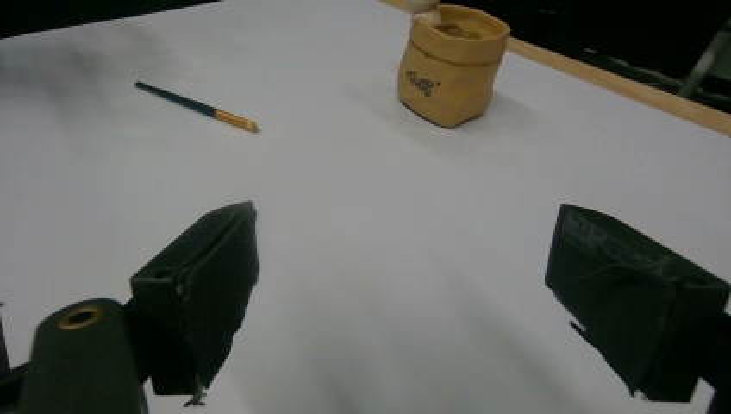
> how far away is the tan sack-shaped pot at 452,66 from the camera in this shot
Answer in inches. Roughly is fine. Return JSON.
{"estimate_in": 11}
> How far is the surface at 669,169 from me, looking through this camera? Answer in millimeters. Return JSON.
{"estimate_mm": 292}
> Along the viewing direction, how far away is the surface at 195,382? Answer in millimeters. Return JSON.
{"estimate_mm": 71}
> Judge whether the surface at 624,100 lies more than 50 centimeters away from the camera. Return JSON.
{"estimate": false}
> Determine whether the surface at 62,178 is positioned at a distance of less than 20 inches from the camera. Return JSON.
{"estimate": true}
